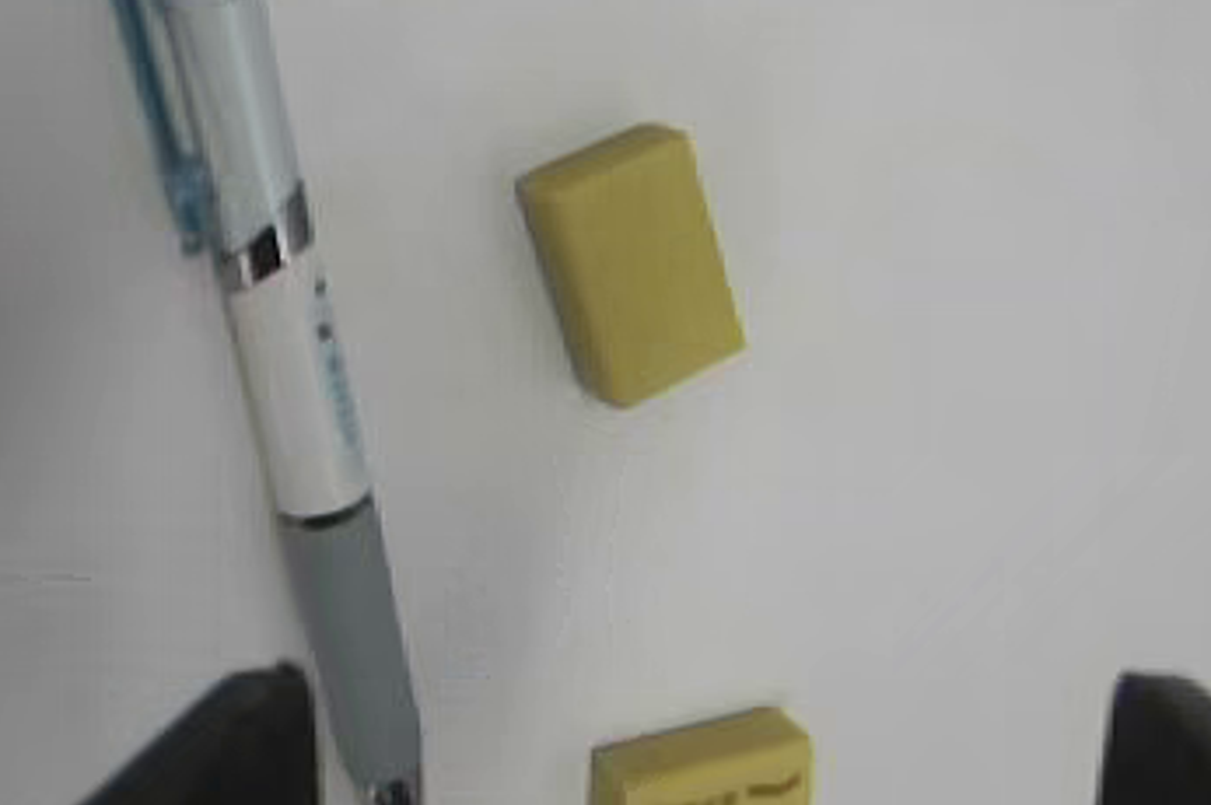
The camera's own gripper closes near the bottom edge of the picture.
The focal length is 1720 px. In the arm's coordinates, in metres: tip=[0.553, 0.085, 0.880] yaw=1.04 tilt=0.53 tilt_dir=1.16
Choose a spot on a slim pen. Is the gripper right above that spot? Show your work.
Slim pen: pixel (267, 330)
Going straight down, the gripper lands at: (260, 373)
Error right in the image: about 0.001 m
Error up in the image: about 0.005 m
Image right, in the arm's axes = (cos(yaw), sin(yaw)) = (cos(1.04), sin(1.04)) = (0.506, 0.862)
Image up, in the arm's axes = (-sin(yaw), cos(yaw)) = (-0.862, 0.506)
Move = error right * image right + error up * image up = 0.001 * (0.506, 0.862) + 0.005 * (-0.862, 0.506) = (-0.004, 0.003) m
Target = tip + move = (0.553, 0.085) + (-0.004, 0.003) = (0.549, 0.088) m
Distance to move = sqrt((-0.004)^2 + 0.003^2) = 0.005 m
Lined up (within 0.02 m)? 0.005 < 0.02, so yes
